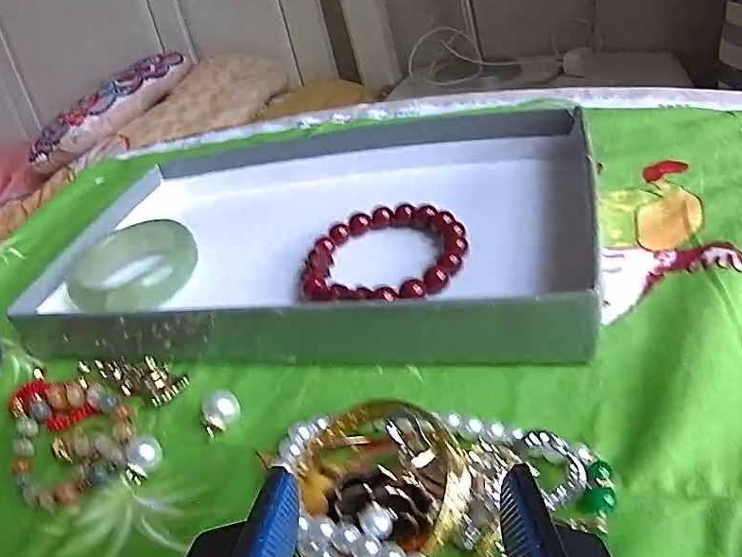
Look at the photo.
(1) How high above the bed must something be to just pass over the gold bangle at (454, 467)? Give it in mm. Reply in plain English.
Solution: Its top is 22 mm up.
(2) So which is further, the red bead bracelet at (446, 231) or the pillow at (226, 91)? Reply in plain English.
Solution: The pillow is the farther one.
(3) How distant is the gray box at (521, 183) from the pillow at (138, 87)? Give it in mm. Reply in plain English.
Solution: Looks like 905 mm.
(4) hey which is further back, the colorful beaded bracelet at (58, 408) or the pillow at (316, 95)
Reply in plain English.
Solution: The pillow, I'd say.
